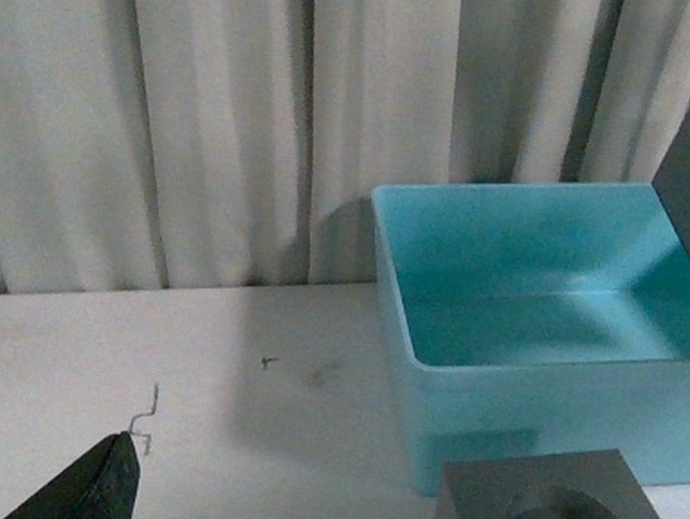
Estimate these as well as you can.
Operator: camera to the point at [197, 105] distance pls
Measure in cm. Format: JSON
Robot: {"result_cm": 53.0}
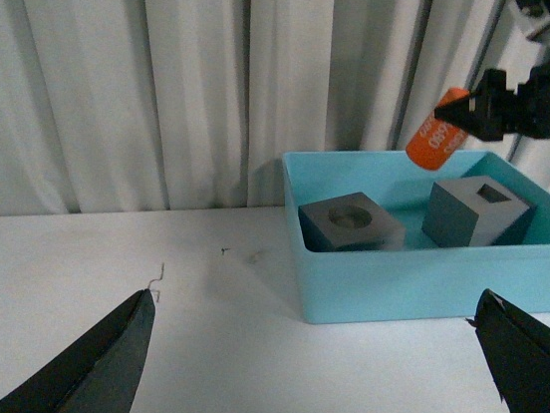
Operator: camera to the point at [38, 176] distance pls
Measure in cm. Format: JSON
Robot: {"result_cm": 56.2}
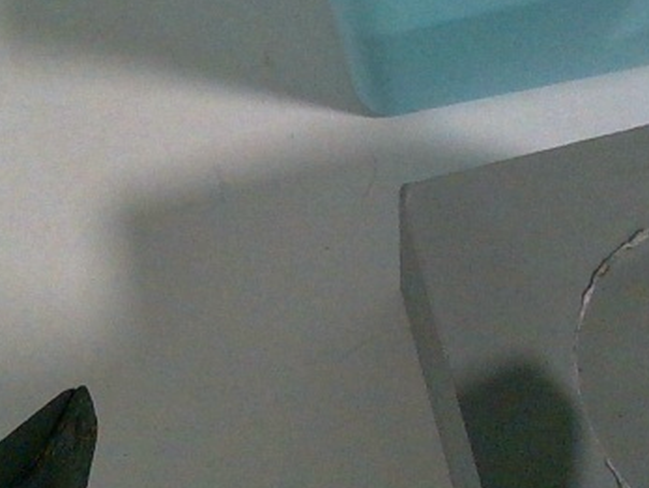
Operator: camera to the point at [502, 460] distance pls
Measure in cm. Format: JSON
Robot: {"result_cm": 12.0}
